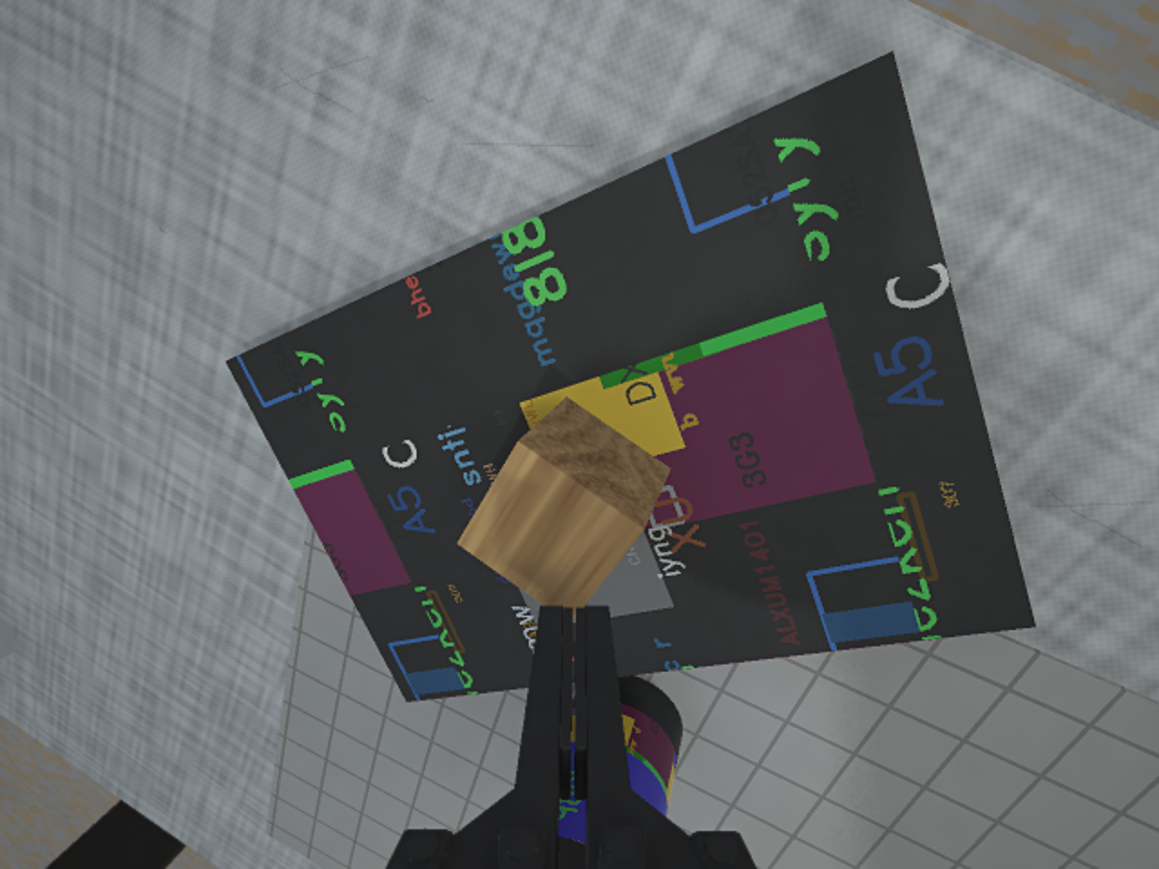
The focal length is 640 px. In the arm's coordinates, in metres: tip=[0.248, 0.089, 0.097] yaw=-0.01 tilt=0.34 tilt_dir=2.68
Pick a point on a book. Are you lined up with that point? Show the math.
Book: at (705, 357)
Spot straight below the gripper: (598, 582)
Error right in the picture: about 0.018 m
Error up in the picture: about 0.052 m
Picture right, in the arm's axes = (cos(yaw), sin(yaw)) = (cos(-0.01), sin(-0.01)) = (1.000, -0.010)
Picture up, in the arm's axes = (-sin(yaw), cos(yaw)) = (0.010, 1.000)
Move = error right * picture right + error up * picture up = 0.018 * (1.000, -0.010) + 0.052 * (0.010, 1.000) = (0.019, 0.052) m
New position = tip + move = (0.248, 0.089) + (0.019, 0.052) = (0.267, 0.141) m
Length of the move = sqrt(0.019^2 + 0.052^2) = 0.055 m
Lined up (within 0.02 m)? 0.055 >= 0.02, so no
